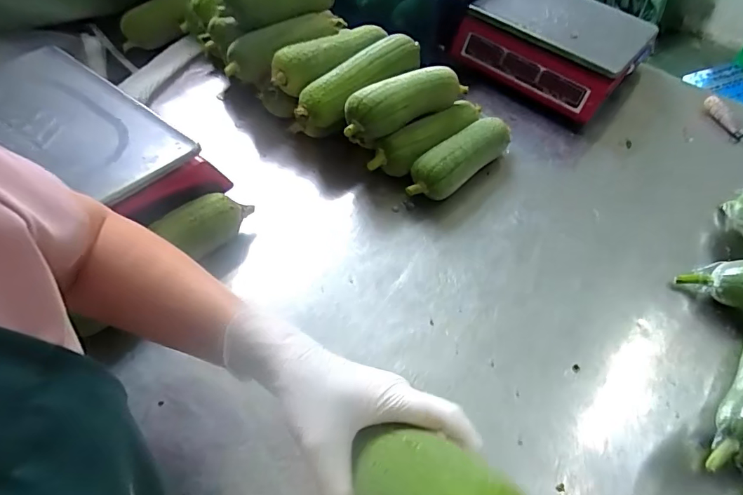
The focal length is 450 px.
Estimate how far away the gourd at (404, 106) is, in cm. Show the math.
Edges: (344, 130), (458, 77)
Physical size ≈ 18.0 cm
Size in the image = √((458 − 344)² + (130 − 77)²) = 126 px
Depth = focal length × physical size / size in the image = 450 × 18.0 / 126 = 64.3 cm
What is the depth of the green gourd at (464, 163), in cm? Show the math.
Edges: (409, 195), (504, 122)
Physical size ≈ 17.4 cm
Size in the image = √((504 − 409)² + (195 − 122)²) = 120 px
Depth = focal length × physical size / size in the image = 450 × 17.4 / 120 = 65.2 cm
